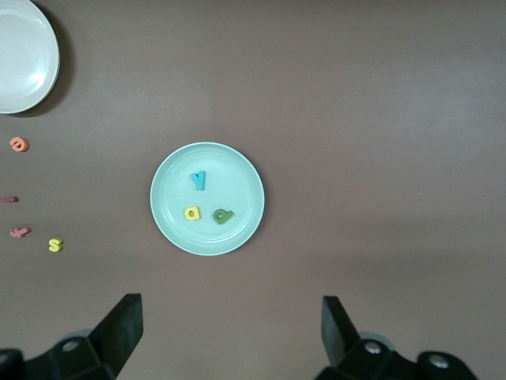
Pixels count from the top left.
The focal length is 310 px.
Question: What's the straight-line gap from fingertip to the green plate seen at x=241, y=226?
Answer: 386 millimeters

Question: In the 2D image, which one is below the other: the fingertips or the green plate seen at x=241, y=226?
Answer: the fingertips

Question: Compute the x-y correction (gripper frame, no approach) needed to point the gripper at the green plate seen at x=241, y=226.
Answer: 10 millimeters to the left, 47 millimeters down

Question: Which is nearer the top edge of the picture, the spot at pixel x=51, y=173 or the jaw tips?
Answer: the spot at pixel x=51, y=173

